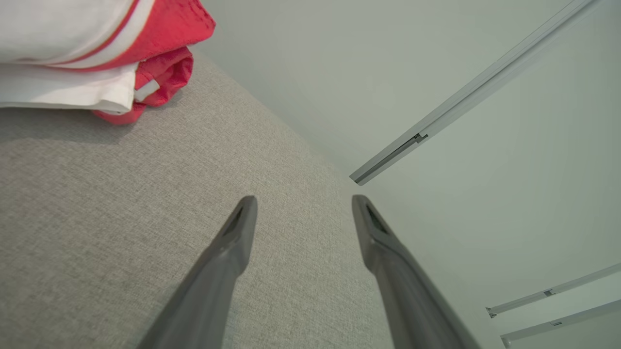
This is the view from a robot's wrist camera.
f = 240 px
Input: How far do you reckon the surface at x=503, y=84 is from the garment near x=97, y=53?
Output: The vector from the surface at x=503, y=84 to the garment near x=97, y=53 has a length of 778 millimetres.
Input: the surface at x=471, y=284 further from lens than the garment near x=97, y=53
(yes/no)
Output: yes
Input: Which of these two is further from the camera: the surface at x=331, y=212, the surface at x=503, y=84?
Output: Of the surface at x=331, y=212 and the surface at x=503, y=84, the more remote from the camera is the surface at x=503, y=84.
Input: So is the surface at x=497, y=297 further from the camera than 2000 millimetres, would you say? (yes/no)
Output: no
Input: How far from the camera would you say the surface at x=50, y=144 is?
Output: The z-distance from the camera to the surface at x=50, y=144 is 142 millimetres.
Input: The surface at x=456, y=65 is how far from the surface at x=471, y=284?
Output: Taking depth into account, the surface at x=471, y=284 and the surface at x=456, y=65 are 957 millimetres apart.
